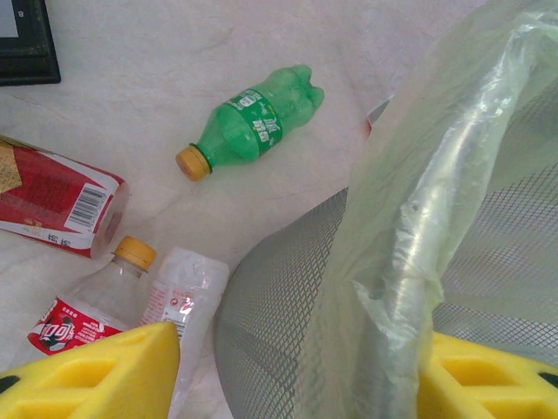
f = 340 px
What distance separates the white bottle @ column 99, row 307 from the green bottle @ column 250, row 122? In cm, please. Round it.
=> 19 cm
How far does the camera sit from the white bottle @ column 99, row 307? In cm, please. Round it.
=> 25 cm
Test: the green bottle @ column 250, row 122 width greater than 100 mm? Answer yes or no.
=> no
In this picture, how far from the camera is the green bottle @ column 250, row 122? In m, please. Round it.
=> 0.30 m
